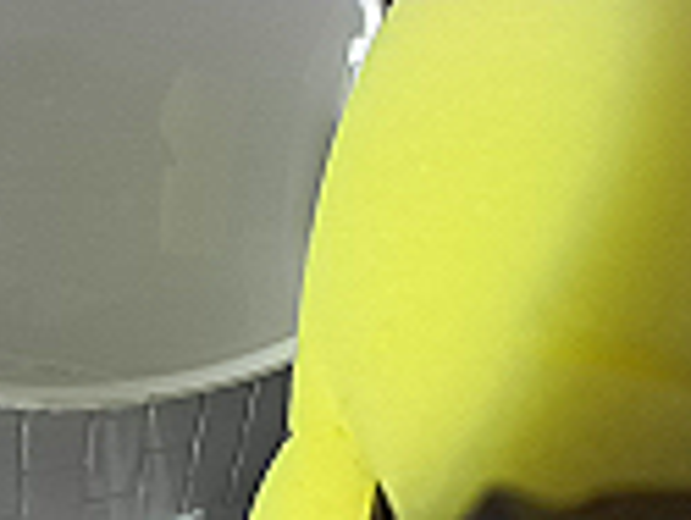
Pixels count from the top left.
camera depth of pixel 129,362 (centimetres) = 35.4
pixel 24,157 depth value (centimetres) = 30.2
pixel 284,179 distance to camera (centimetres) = 35.7
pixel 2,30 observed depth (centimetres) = 28.3
